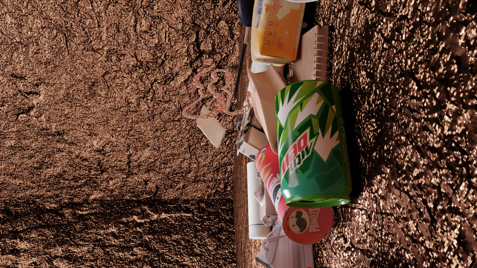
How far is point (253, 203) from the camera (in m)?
1.00
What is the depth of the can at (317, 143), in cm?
42.2
